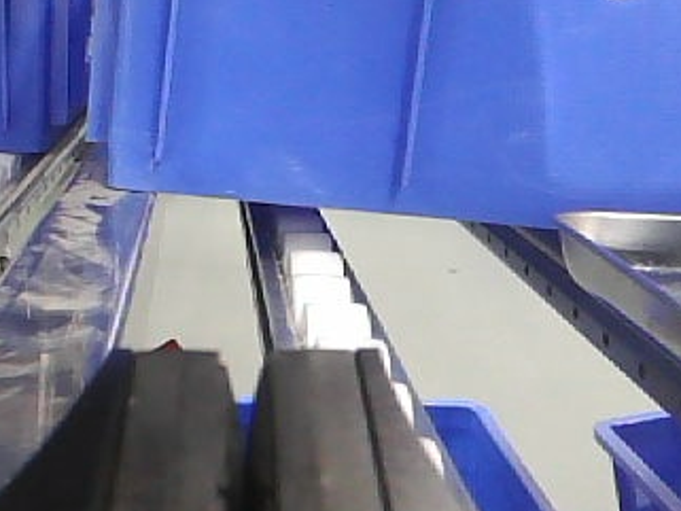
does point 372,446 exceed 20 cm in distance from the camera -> No
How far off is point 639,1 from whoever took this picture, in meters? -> It's about 0.433 m away.
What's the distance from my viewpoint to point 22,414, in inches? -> Maybe 10.3 in.
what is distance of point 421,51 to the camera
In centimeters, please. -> 41.9 cm, roughly.
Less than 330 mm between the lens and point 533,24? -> No
